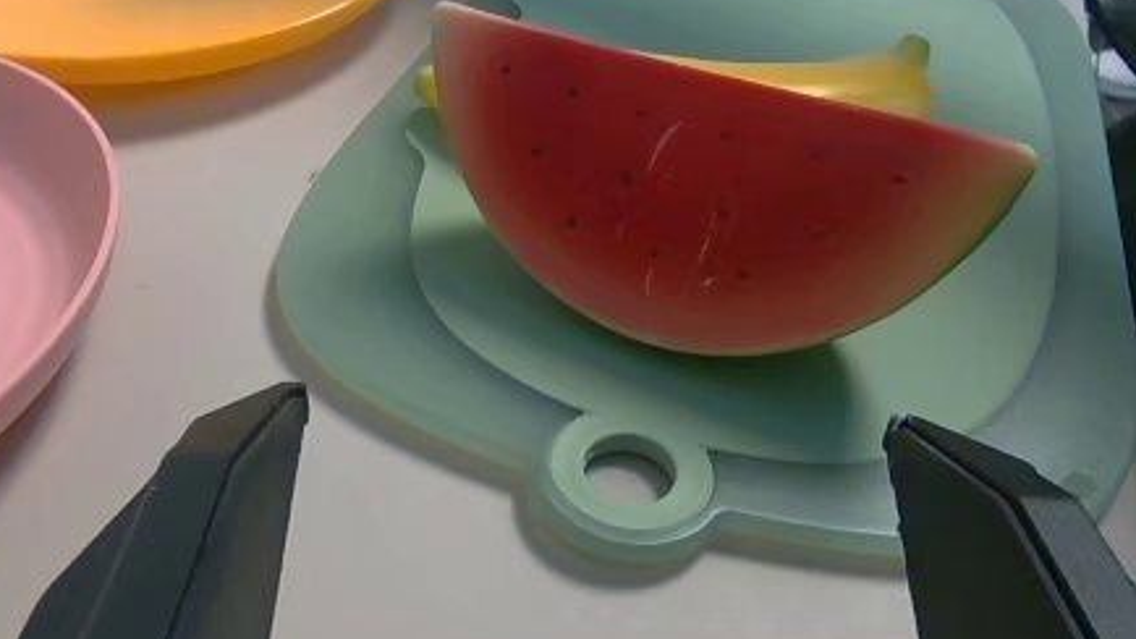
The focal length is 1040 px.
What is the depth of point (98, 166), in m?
0.262
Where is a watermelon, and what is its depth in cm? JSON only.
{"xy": [705, 210], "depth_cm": 22.4}
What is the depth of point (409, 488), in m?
0.227
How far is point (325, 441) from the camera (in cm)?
23.6
